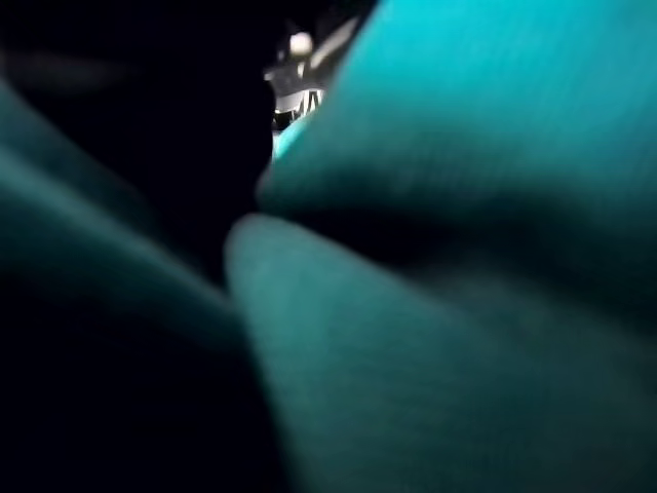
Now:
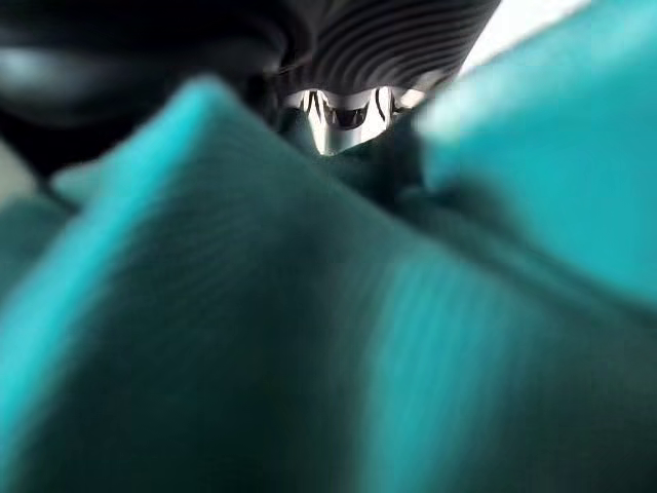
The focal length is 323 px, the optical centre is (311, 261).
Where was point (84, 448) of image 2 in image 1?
on the gripper
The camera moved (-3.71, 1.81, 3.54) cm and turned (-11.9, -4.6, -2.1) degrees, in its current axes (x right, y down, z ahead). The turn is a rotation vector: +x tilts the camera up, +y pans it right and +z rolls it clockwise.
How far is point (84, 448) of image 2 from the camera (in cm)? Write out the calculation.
In image 1: it moves with the camera, so can't triangulate
Depth by eye ~ 4.5 cm
